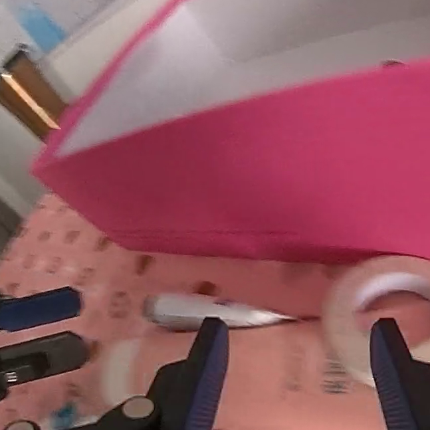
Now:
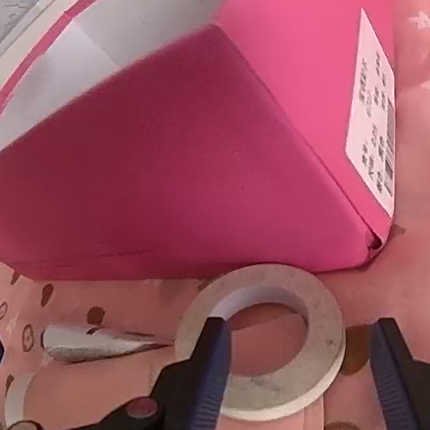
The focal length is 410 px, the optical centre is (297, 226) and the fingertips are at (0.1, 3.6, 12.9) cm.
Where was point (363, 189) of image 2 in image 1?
out of view
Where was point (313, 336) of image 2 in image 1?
out of view
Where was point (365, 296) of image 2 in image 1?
out of view
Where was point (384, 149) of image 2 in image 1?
out of view
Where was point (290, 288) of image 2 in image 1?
[429, 279]
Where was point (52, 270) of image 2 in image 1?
[154, 243]
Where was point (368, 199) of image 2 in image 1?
out of view
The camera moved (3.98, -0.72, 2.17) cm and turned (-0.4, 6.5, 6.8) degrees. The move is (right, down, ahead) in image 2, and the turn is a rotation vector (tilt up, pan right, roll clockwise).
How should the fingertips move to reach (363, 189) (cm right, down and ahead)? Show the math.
Match in image 1: out of view, so can't triangulate
Estimated depth ≈ 12.7 cm
Right of the camera = (x - centre x) × depth / focal length = (363 - 297) × 12.7 / 410 = 2.0 cm
Down from the camera = (y - centre y) × depth / focal length = (189 - 226) × 12.7 / 410 = -1.1 cm
Offset = (right, down, depth) - fingertips = (2.0, -1.1, 12.7) - (0.1, 3.6, 12.9) = (1.9, -4.7, -0.2) cm
Between the fingers? no
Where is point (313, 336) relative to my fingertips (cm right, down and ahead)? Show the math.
Match in image 1: out of view, so can't triangulate
Estimated depth ≈ 13.1 cm
Right of the camera = (x - centre x) × depth / focal length = (313 - 297) × 13.1 / 410 = 0.5 cm
Down from the camera = (y - centre y) × depth / focal length = (336 - 226) × 13.1 / 410 = 3.5 cm
Offset = (right, down, depth) - fingertips = (0.5, 3.5, 13.1) - (0.1, 3.6, 12.9) = (0.4, -0.1, 0.2) cm
Between the fingers? yes
